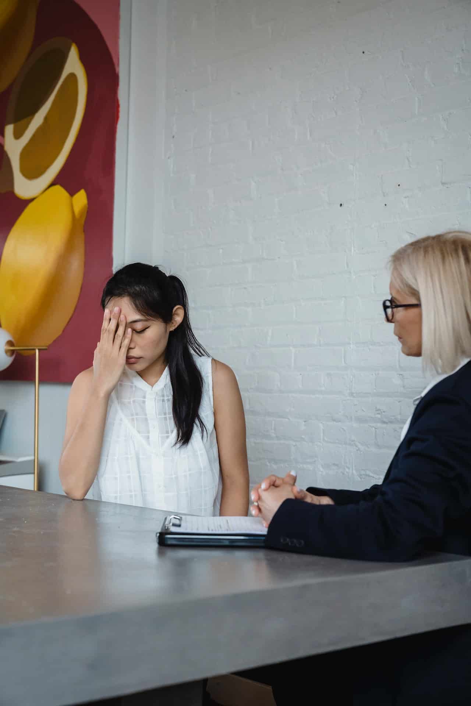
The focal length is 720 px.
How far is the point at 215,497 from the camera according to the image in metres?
1.95

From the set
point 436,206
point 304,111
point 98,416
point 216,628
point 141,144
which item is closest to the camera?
point 216,628

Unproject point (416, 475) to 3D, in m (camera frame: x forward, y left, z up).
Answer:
(1.00, -0.25, -0.17)

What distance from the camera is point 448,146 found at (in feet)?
7.08

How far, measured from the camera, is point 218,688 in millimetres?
2109

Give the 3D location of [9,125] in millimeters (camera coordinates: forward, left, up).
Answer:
(3682, 1147, 1156)

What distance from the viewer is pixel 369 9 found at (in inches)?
93.7

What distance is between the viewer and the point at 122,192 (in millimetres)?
3201

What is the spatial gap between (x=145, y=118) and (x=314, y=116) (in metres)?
0.98

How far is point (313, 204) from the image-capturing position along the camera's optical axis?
2.54 m

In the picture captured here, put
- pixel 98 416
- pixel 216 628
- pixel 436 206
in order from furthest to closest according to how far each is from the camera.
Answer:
pixel 436 206, pixel 98 416, pixel 216 628

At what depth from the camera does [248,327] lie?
2.76 m

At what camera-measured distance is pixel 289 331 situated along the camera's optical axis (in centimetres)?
260

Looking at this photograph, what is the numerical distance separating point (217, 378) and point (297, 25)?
4.66 feet

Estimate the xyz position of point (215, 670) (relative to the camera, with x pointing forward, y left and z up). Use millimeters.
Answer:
(766, 21, -335)

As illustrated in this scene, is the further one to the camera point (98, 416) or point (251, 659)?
point (98, 416)

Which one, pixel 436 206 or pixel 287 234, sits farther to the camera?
pixel 287 234

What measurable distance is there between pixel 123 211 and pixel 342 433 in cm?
147

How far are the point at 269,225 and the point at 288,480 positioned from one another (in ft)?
5.30

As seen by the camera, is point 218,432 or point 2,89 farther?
point 2,89

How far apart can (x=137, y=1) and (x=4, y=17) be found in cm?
85

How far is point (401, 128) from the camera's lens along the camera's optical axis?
7.48 ft

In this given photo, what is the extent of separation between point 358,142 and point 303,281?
1.64 feet
